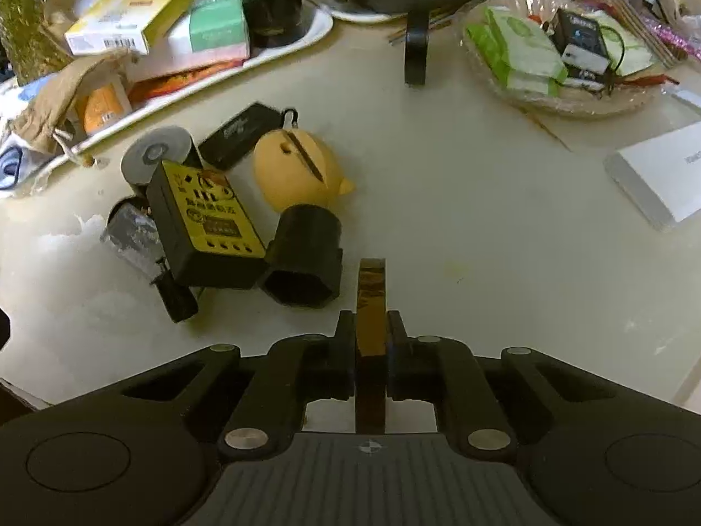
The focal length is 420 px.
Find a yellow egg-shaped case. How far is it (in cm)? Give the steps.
Location: (300, 170)
Opposite edges: (262, 194), (332, 150)
Size in the image = sqrt((332 - 262)^2 + (194 - 150)^2) = 83 px
Actual size: about 5.4 cm
Distance from the camera = focal length * actual size / size in the image = 420 * 5.4 / 83 = 27.3 cm
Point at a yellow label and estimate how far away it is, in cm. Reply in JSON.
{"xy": [207, 225], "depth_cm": 22.0}
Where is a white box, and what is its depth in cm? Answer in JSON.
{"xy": [675, 170], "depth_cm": 26.4}
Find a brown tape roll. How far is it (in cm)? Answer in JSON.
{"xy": [372, 291], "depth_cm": 12.0}
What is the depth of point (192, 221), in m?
0.212
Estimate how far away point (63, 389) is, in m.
0.201
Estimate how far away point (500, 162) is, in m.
0.303
